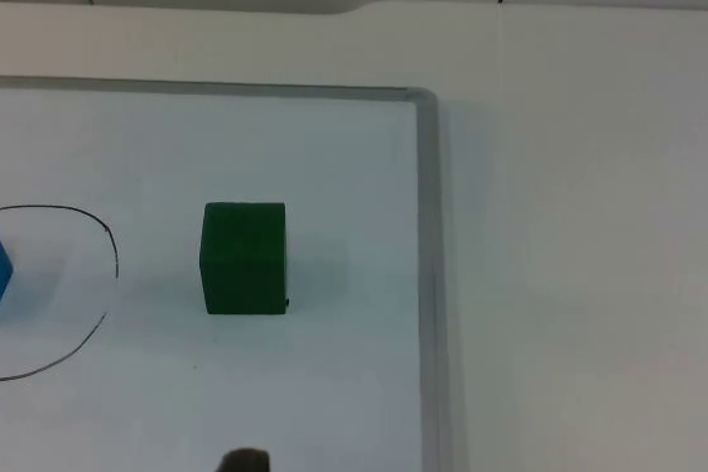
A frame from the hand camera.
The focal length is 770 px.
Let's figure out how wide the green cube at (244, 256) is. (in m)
It's about 0.048 meters across.
